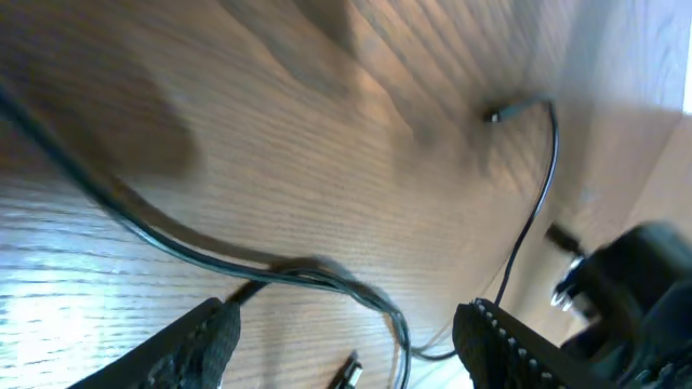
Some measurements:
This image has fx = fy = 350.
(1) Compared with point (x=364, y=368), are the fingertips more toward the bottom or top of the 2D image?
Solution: Top.
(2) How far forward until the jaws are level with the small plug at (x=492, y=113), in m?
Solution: Approx. 0.163 meters.
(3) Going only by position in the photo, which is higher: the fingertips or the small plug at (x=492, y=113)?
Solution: The small plug at (x=492, y=113).
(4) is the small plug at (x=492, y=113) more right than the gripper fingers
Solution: yes
